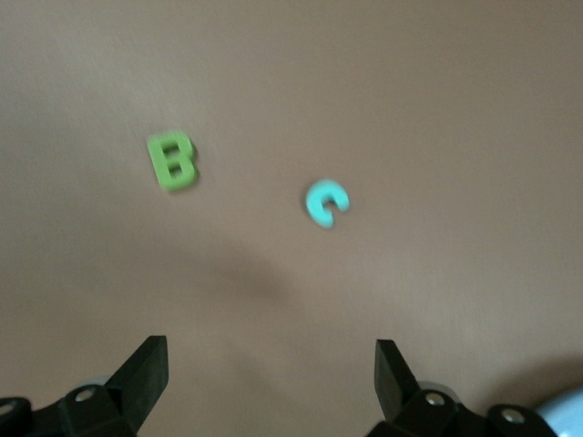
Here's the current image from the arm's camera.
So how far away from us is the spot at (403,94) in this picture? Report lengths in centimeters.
22.5 centimeters

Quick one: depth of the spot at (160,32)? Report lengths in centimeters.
21.2 centimeters

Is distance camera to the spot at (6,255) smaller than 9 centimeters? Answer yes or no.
no

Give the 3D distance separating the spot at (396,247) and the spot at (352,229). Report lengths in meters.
0.031 meters

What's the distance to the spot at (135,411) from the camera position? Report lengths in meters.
0.120 meters

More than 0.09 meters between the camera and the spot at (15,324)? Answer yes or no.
yes

